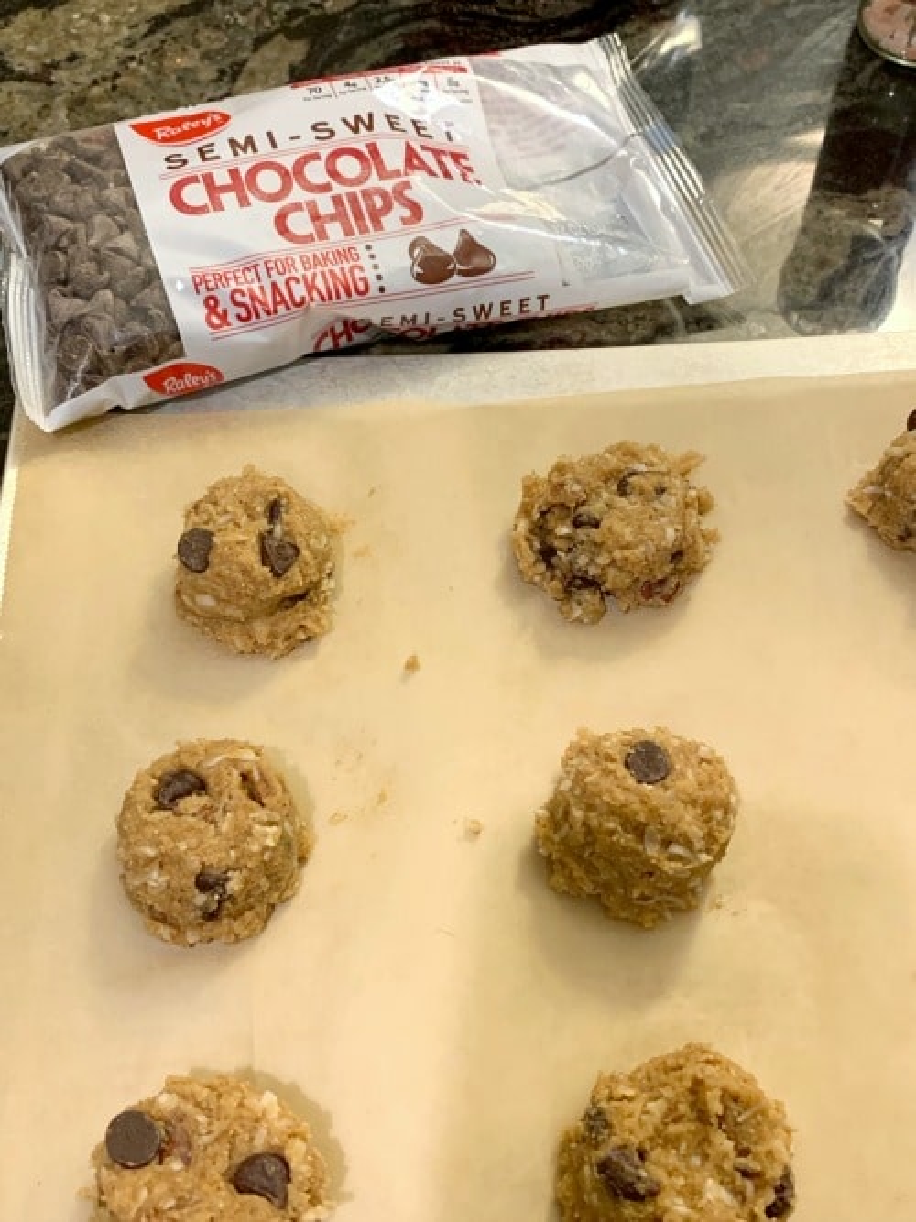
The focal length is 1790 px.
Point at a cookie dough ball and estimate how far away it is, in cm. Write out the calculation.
Location: (209, 843)
Endpoints: (193, 944), (228, 739)
Apparent size = sqrt((228 - 193)^2 + (944 - 739)^2) = 208 px
Real size: about 5.2 cm
Depth = focal length * real size / apparent size = 1790 * 5.2 / 208 = 44.8 cm
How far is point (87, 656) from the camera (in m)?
0.485
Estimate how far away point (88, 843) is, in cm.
46.5
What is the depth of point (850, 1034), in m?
0.444
